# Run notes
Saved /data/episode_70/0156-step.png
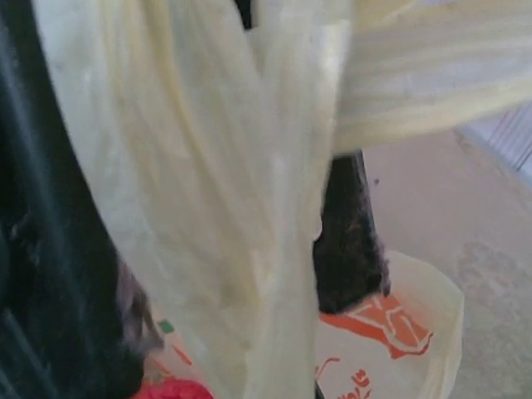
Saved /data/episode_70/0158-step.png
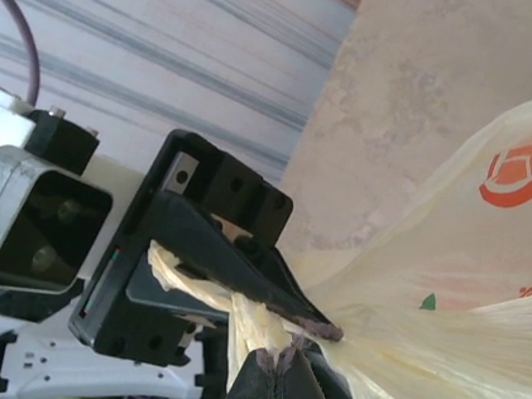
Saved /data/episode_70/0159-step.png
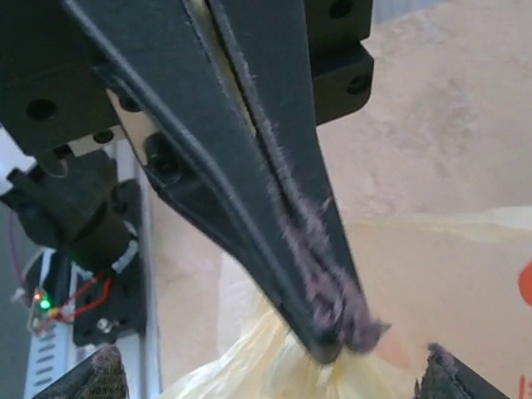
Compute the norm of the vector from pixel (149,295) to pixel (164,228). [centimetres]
Roughly 8.0 centimeters.
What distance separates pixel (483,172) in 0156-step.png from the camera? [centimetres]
Roughly 61.1 centimeters.
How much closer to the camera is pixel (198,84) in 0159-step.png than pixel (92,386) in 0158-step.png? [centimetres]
40.5 centimeters.
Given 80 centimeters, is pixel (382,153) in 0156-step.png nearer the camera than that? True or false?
True.
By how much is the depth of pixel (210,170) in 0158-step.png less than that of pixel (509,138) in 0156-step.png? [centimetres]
43.0 centimeters.
